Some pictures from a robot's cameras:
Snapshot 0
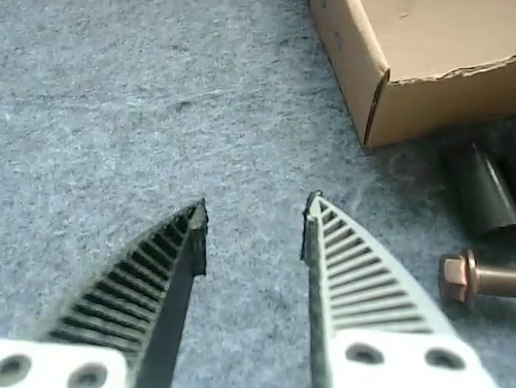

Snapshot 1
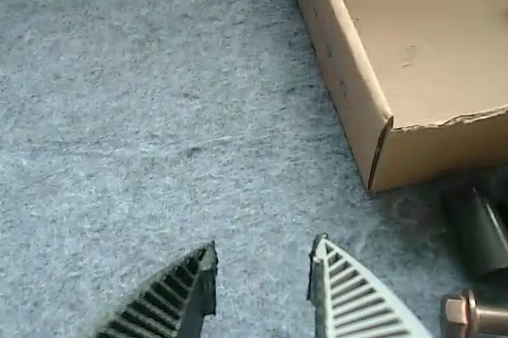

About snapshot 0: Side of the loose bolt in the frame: right.
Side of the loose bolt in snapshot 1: right.
